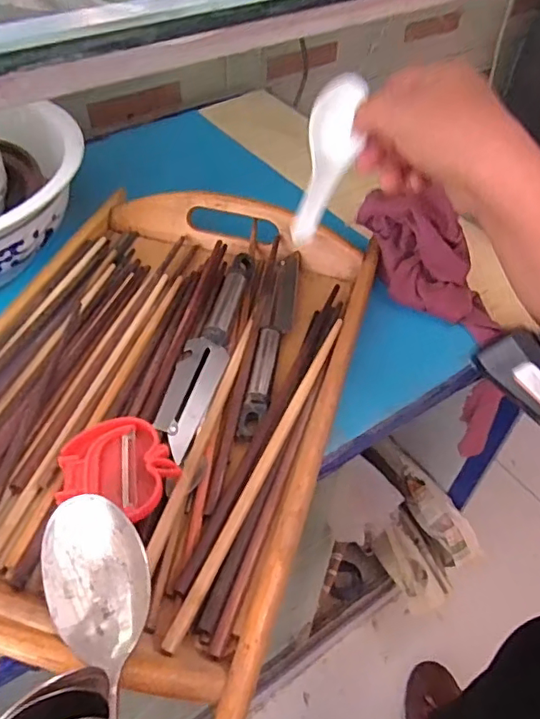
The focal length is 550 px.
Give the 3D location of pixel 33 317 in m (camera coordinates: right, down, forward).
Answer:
(-0.170, -0.030, 0.398)

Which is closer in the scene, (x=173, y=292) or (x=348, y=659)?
(x=173, y=292)

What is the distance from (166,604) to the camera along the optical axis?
11.08 inches

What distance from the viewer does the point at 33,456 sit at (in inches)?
12.71

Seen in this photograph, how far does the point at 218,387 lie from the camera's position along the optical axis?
0.359 m

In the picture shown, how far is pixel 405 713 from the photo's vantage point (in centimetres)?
79.0

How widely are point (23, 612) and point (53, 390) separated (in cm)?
13.6

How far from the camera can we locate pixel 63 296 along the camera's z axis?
41.5 cm

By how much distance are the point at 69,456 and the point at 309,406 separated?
0.475 feet

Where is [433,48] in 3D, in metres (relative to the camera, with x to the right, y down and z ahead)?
(0.279, -0.529, 0.942)

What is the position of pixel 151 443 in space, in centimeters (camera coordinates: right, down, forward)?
(-6.7, 4.7, 31.2)

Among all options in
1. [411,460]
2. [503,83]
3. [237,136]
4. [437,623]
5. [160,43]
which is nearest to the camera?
[160,43]

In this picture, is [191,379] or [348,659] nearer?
[191,379]

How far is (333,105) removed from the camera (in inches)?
14.26

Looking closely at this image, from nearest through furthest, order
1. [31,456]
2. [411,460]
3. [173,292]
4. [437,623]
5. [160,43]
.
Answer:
[160,43]
[31,456]
[173,292]
[411,460]
[437,623]

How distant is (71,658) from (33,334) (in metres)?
0.225

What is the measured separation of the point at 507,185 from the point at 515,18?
88.0cm

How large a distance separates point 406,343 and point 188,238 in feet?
0.676

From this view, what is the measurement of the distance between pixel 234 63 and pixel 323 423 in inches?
22.86

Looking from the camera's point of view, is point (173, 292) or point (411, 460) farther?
point (411, 460)

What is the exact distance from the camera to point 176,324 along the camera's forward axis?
1.291ft

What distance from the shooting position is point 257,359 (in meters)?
0.376

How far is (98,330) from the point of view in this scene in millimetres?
395
